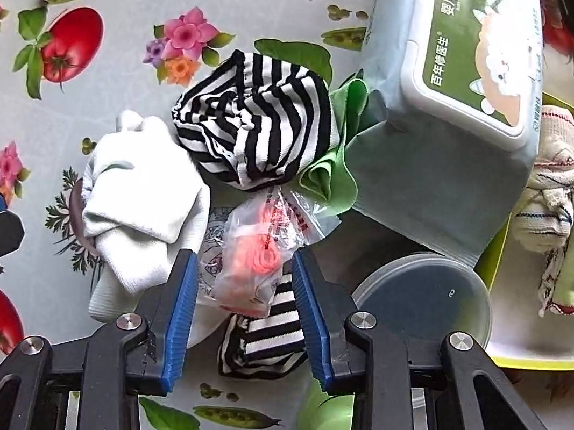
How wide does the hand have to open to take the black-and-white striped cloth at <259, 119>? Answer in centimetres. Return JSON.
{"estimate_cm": 7.1}
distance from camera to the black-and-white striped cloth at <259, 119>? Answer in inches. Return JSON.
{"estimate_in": 6.2}
